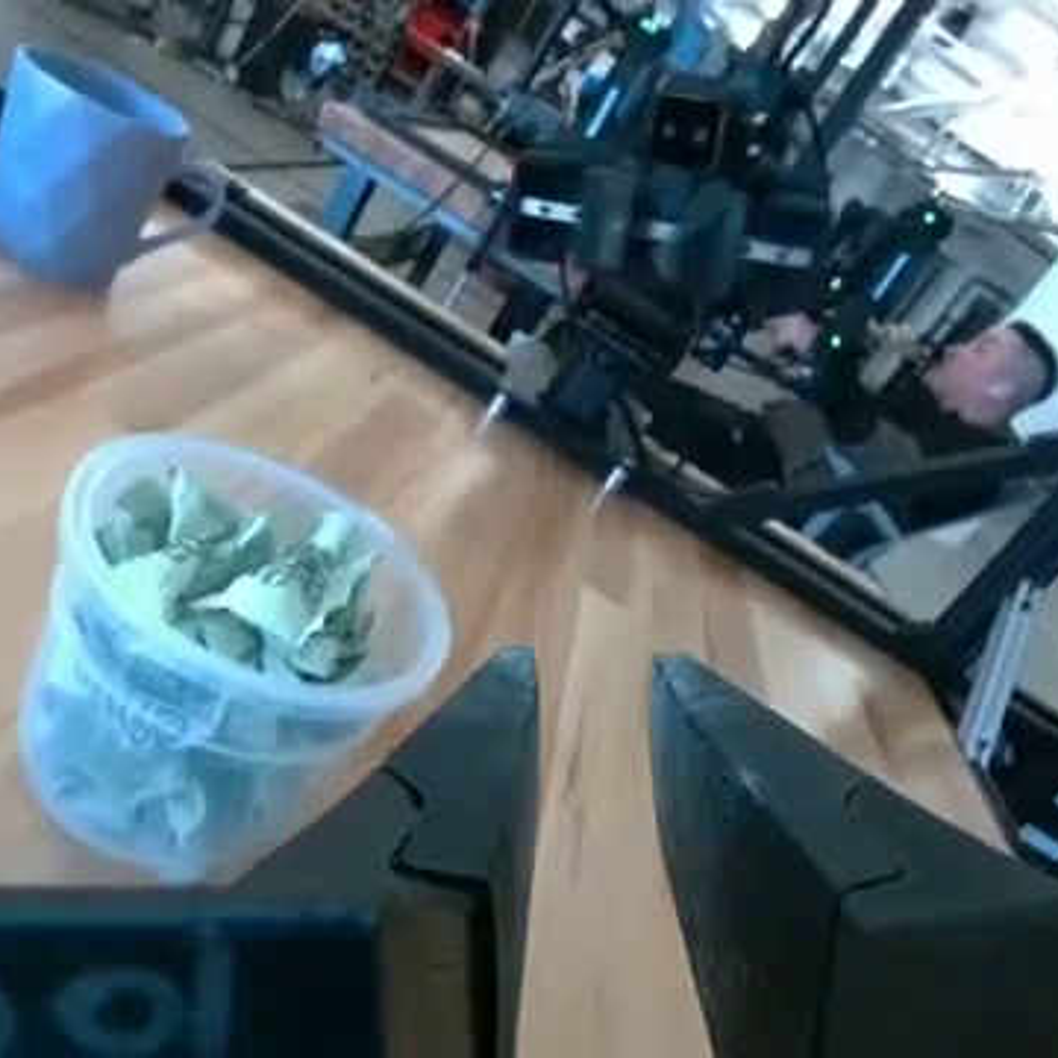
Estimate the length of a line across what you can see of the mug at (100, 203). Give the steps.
True span ≈ 12.0 cm
Edge pixels: (80, 285), (131, 80)
Apparent span = √((131 - 80)² + (285 - 80)²) = 211 px
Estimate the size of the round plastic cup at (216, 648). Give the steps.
True span ≈ 11.8 cm
Edge pixels: (113, 856), (303, 475)
Apparent span = √((303 - 113)² + (856 - 475)²) = 426 px
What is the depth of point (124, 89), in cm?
52.6
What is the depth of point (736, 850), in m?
0.078
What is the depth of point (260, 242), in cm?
74.7
